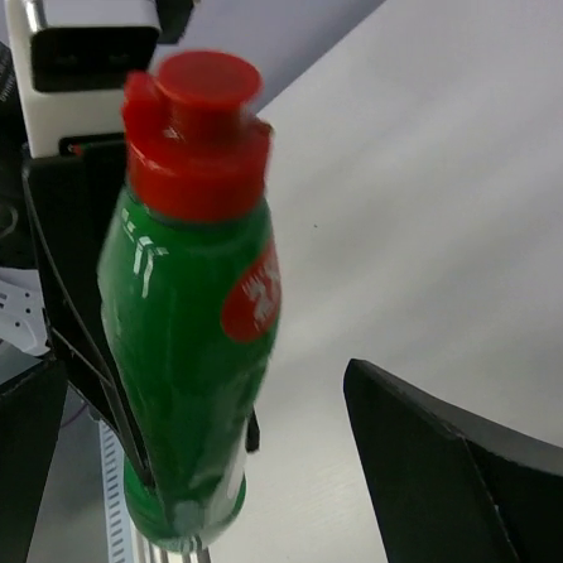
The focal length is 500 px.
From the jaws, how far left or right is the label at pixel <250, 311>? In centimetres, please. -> right by 1.1
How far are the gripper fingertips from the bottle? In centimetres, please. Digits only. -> 4.9
